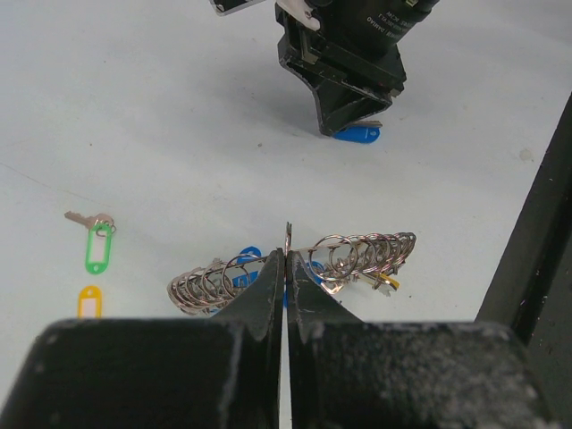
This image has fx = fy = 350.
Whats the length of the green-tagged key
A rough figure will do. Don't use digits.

five centimetres

